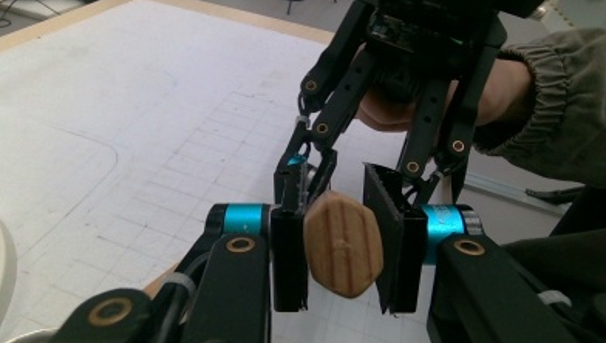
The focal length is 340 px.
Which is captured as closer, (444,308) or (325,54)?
(444,308)

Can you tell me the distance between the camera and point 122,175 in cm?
27.4

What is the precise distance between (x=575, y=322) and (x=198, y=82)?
0.39 m

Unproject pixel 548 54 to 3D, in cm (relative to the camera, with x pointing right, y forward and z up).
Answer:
(16.6, 22.6, 7.9)

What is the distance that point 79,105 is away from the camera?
33.1cm

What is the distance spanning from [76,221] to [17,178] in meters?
0.07

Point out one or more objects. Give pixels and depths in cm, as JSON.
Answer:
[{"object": "wooden handle", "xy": [343, 244], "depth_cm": 7.5}]

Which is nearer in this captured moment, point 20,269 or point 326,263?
point 326,263

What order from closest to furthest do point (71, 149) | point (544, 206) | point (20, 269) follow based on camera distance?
point (20, 269) < point (71, 149) < point (544, 206)

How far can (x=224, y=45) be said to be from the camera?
0.47 meters

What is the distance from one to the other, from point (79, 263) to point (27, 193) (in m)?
0.08

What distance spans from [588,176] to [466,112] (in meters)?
0.17

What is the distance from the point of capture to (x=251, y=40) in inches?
19.29

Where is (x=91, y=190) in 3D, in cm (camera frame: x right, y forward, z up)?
(-16.4, 25.9, -1.5)

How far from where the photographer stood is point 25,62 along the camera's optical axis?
1.225 feet

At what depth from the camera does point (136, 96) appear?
0.35 meters

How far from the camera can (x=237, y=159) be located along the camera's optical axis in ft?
1.00

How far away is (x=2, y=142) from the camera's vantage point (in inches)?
11.11
